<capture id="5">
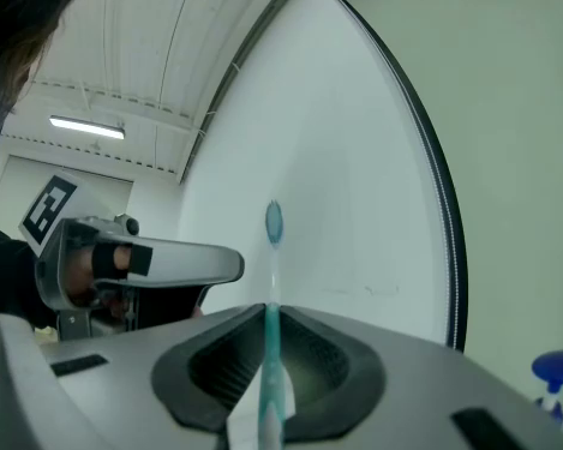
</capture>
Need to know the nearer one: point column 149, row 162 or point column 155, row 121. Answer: point column 155, row 121
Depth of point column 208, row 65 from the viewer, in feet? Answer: 4.2
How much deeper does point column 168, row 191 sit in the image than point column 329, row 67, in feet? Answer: 9.8
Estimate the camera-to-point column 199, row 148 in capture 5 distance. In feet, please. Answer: 7.2
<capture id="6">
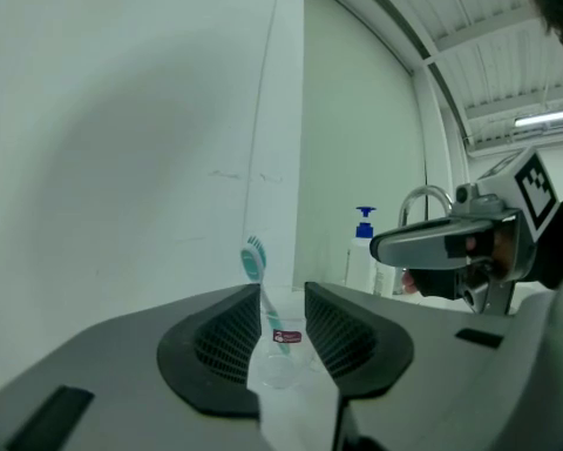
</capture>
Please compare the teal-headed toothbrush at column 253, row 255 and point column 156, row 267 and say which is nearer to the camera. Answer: point column 156, row 267
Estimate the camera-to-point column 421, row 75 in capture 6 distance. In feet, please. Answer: 3.5
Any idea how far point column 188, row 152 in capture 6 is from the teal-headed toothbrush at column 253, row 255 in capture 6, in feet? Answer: 0.6
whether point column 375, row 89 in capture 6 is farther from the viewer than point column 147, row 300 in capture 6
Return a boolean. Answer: true
